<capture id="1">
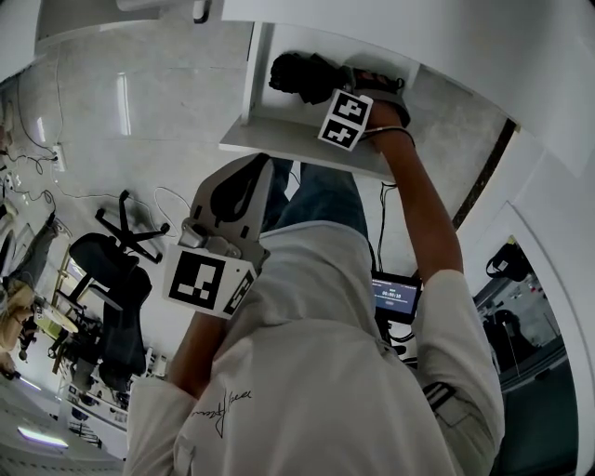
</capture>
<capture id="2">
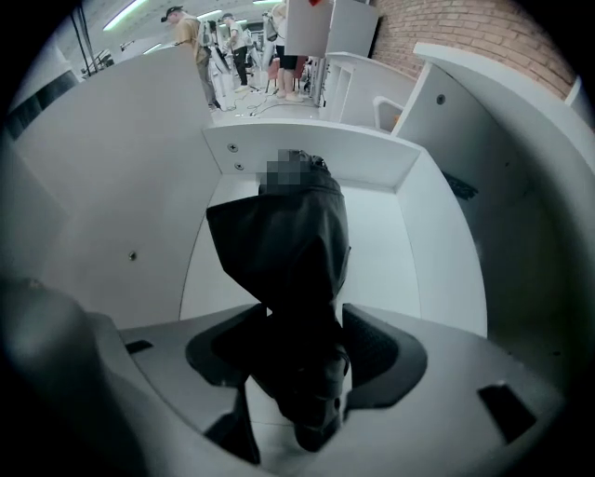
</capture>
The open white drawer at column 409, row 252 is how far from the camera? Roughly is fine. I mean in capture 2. 15 centimetres
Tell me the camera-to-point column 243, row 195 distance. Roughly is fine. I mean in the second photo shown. 18 centimetres
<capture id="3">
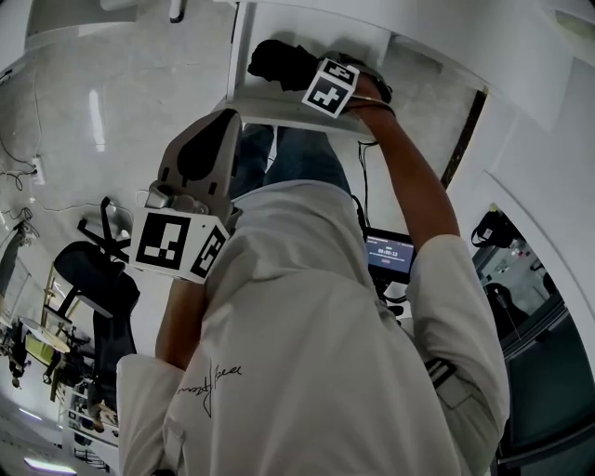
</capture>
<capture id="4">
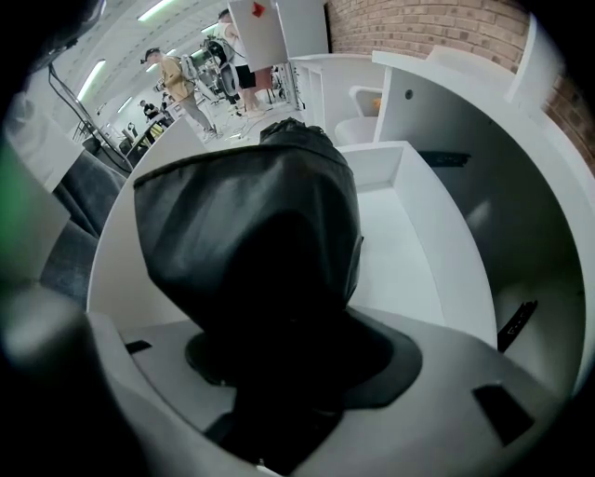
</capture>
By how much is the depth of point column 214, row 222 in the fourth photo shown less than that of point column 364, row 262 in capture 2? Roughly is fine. 8 centimetres
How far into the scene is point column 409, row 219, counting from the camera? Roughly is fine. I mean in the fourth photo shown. 18 centimetres
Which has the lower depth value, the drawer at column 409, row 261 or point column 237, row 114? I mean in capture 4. The drawer at column 409, row 261
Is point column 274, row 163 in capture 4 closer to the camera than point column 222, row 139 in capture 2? Yes
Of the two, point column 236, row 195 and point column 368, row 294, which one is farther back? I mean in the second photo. Point column 236, row 195
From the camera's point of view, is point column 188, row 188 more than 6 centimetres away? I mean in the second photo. Yes
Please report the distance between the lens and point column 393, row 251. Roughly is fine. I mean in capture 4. 17 centimetres
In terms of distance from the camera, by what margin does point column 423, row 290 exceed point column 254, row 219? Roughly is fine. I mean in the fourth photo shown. 8 centimetres
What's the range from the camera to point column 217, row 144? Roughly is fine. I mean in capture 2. 14 centimetres
